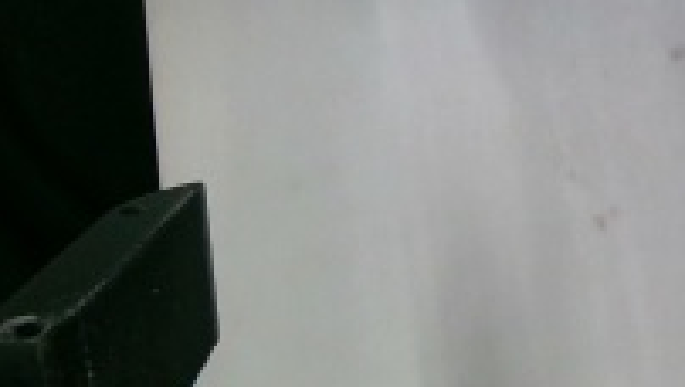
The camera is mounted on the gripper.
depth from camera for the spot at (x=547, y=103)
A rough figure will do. roughly 8 inches
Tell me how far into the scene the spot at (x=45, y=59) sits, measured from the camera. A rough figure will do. roughly 13 inches
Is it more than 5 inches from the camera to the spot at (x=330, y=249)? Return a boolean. true
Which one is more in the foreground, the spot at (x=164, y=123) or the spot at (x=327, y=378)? the spot at (x=327, y=378)
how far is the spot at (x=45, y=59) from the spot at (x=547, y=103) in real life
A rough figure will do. roughly 9 inches
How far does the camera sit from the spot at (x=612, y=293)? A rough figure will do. roughly 7 inches
